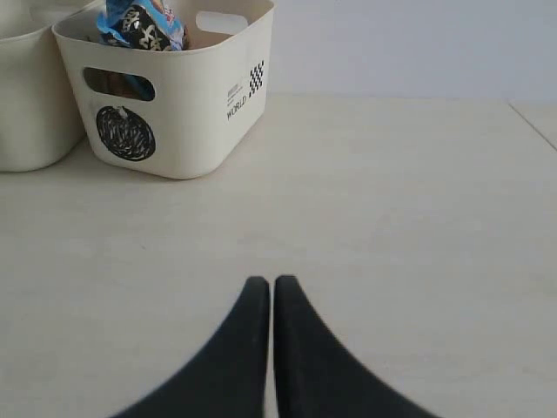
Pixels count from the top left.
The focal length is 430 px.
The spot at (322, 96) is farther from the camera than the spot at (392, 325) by 13.9 inches.
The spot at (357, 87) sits 26.2 inches from the camera.
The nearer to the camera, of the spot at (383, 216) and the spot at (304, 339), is the spot at (304, 339).
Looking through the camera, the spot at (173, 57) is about 14.7 inches away.
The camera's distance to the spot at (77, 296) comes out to 13.1 inches.
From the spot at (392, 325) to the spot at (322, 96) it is 16.9 inches.
